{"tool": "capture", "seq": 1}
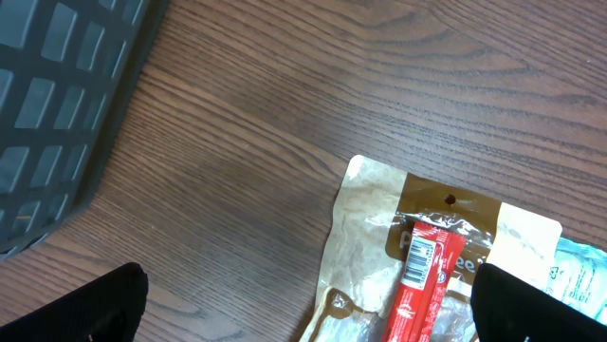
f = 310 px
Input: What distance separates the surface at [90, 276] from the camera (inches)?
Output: 10.2in.
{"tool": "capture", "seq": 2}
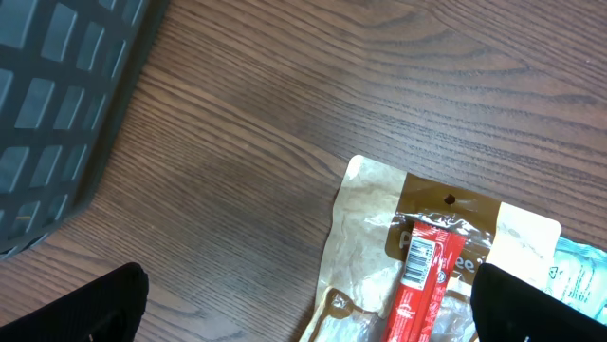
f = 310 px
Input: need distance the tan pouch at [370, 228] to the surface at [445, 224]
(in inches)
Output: 2.1in.
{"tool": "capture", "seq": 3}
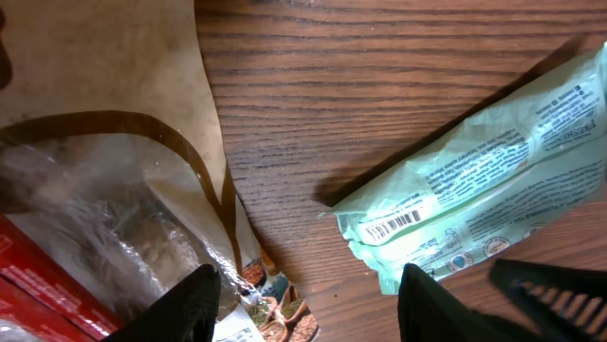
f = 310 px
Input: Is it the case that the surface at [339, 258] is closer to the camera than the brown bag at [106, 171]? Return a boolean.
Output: False
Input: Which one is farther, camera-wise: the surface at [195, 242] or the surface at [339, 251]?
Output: The surface at [339, 251].
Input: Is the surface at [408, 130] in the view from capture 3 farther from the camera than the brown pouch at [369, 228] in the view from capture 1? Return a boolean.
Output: False
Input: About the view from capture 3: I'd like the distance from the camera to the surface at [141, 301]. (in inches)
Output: 4.4in.
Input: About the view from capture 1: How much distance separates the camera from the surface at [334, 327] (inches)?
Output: 9.4in.
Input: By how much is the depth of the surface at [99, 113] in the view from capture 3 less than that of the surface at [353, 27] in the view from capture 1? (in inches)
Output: 5.3in.
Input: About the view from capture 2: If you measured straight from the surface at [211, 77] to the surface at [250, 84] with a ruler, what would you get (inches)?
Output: 1.2in.
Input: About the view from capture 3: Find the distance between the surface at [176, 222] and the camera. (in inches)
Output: 4.3in.
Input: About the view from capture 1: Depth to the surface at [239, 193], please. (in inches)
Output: 9.6in.
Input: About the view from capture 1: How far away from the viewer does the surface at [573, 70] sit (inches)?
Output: 8.8in.
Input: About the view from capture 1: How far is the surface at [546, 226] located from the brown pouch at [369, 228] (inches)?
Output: 4.9in.
